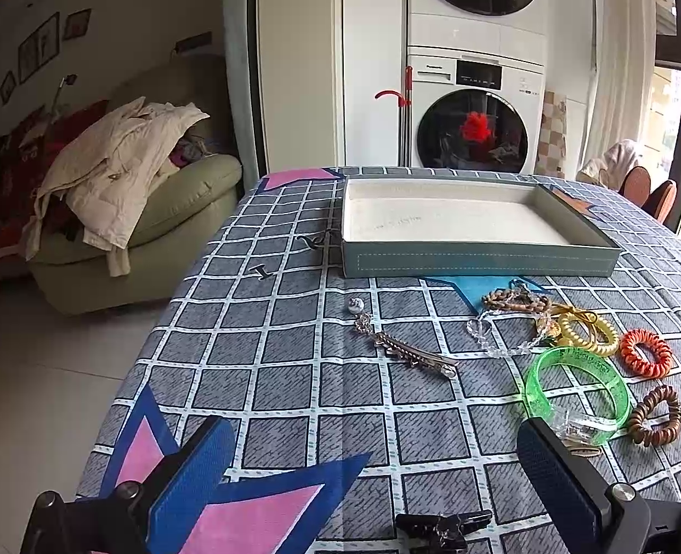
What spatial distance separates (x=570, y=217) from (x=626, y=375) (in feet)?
0.85

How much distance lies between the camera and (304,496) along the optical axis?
0.465 ft

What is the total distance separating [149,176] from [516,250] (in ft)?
3.57

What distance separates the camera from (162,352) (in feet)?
0.78

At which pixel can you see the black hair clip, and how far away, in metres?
(442,536), 0.104 metres

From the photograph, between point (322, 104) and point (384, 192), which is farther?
point (322, 104)

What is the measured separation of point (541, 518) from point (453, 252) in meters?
0.22

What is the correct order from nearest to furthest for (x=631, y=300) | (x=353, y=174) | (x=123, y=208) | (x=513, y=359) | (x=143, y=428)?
(x=143, y=428) → (x=513, y=359) → (x=631, y=300) → (x=353, y=174) → (x=123, y=208)

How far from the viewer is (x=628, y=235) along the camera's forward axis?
38.4cm

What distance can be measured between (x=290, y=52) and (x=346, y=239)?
3.383ft

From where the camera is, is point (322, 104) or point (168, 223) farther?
point (322, 104)

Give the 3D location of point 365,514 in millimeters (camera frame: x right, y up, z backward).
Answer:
(10, -111, -131)

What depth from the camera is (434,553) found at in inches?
3.93

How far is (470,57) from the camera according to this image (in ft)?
3.71

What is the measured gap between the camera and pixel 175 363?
0.23 metres

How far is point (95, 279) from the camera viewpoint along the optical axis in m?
1.00

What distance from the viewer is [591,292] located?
26.7 cm

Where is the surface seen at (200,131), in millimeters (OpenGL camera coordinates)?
(-591, 622, -1250)

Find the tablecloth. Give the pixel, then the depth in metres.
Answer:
[283,352], 0.233 metres
